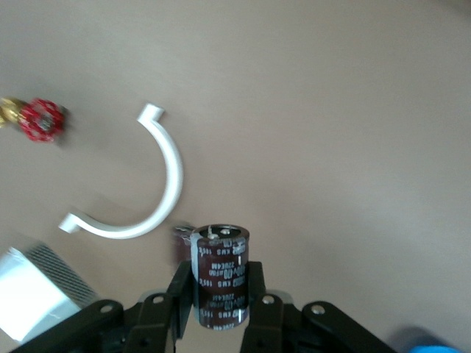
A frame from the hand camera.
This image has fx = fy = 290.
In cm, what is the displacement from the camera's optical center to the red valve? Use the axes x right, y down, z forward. (-22.8, -6.9, 32.6)
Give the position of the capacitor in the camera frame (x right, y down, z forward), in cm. (-0.9, 4.5, 13.6)
